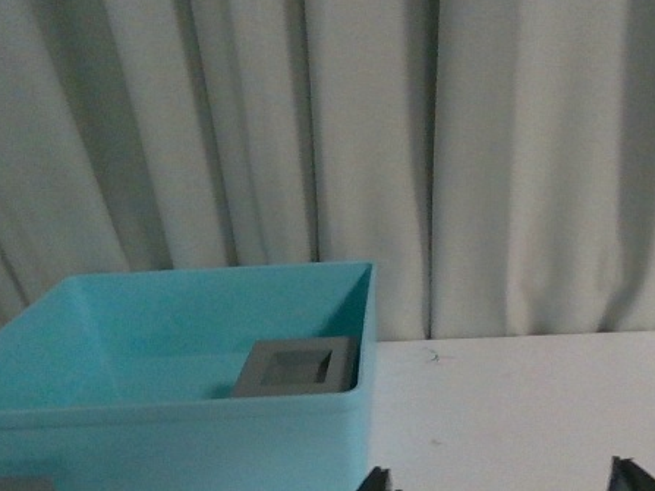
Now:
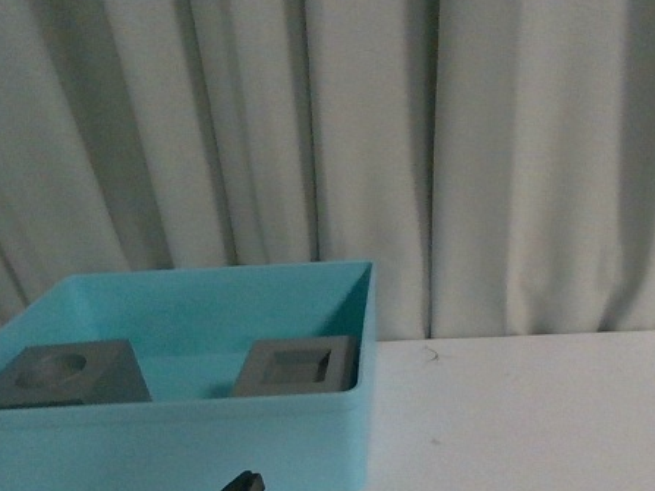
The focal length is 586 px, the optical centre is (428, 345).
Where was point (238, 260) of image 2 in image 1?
[238, 260]
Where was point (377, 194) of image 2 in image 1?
[377, 194]
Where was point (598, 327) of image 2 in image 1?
[598, 327]
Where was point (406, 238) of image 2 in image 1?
[406, 238]
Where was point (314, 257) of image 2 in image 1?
[314, 257]
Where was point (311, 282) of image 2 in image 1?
[311, 282]
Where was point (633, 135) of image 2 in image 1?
[633, 135]
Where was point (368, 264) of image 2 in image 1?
[368, 265]
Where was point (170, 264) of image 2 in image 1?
[170, 265]
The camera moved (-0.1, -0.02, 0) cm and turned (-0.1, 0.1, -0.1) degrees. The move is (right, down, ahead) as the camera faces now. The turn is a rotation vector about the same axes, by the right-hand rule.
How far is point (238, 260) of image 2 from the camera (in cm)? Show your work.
Same point in image 1: (238, 260)
Lens distortion: small
Corrected for the turn = (238, 260) rotated by (0.1, -0.1, 0.1) degrees = (237, 259)
Disparity in x = 237 - 238 = -1 px, too small to triangulate
Depth ~ 60.1 cm
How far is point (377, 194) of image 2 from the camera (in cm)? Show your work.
Same point in image 1: (377, 194)
Lens distortion: small
Corrected for the turn = (377, 194) rotated by (0.1, -0.1, 0.1) degrees = (376, 193)
Disparity in x = 376 - 377 = -1 px, too small to triangulate
Depth ~ 56.1 cm
